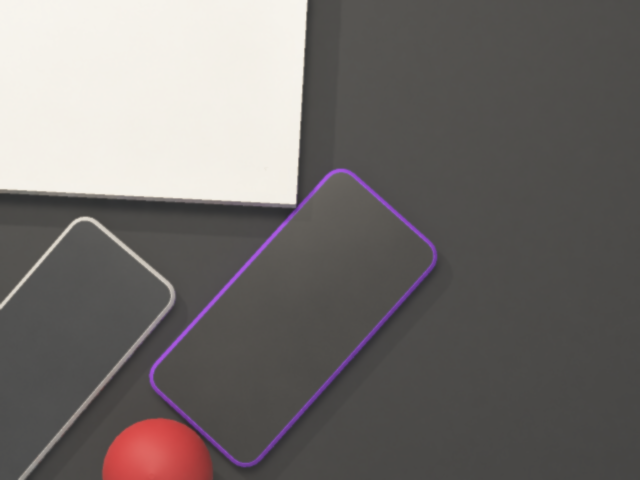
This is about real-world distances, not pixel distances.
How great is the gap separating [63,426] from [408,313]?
194 millimetres

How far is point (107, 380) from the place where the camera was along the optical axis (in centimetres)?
78.5

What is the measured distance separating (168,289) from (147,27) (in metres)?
0.146

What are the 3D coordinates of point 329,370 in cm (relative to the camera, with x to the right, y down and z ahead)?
(0.5, 7.0, 78.4)

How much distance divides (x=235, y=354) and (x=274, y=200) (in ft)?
0.279

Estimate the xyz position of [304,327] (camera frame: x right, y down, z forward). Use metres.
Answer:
(-0.008, 0.047, 0.787)

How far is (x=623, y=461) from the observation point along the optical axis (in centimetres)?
78.6

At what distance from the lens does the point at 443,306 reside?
0.796 meters

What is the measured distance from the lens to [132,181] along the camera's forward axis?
802 mm

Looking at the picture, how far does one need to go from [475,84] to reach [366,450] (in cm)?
20.9

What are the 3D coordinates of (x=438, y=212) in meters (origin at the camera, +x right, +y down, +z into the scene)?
(0.065, -0.015, 0.802)

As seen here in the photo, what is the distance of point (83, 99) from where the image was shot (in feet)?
2.647

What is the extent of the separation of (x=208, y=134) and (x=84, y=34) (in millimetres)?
89

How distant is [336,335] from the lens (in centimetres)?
78.6

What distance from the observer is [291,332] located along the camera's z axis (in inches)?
30.97

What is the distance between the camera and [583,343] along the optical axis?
0.794 m

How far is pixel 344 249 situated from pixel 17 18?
8.74 inches

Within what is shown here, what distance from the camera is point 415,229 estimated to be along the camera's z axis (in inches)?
31.25
